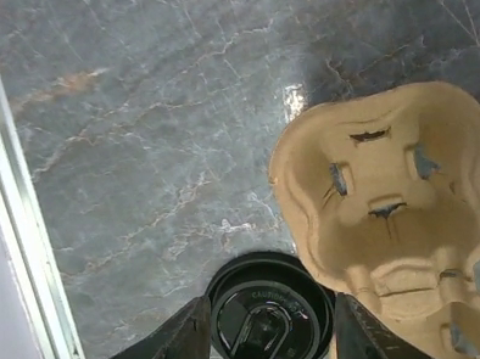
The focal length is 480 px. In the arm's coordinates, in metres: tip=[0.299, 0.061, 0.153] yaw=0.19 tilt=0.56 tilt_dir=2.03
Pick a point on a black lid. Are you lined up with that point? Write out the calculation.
Black lid: pixel (272, 315)
Going straight down, the gripper lands at: (307, 219)
Error right in the picture ≈ -0.024 m
Error up in the picture ≈ -0.073 m
Picture right, in the arm's axes = (cos(yaw), sin(yaw)) = (cos(0.19), sin(0.19)) = (0.982, 0.189)
Picture up, in the arm's axes = (-sin(yaw), cos(yaw)) = (-0.189, 0.982)
Move = error right × picture right + error up × picture up = -0.024 × (0.982, 0.189) + (-0.073) × (-0.189, 0.982) = (-0.010, -0.076) m
Target = tip + move = (0.299, 0.061) + (-0.010, -0.076) = (0.289, -0.015) m
Distance to move = √((-0.010)² + (-0.076)²) = 0.077 m
Lined up (within 0.02 m)? 0.077 ≥ 0.02, so no
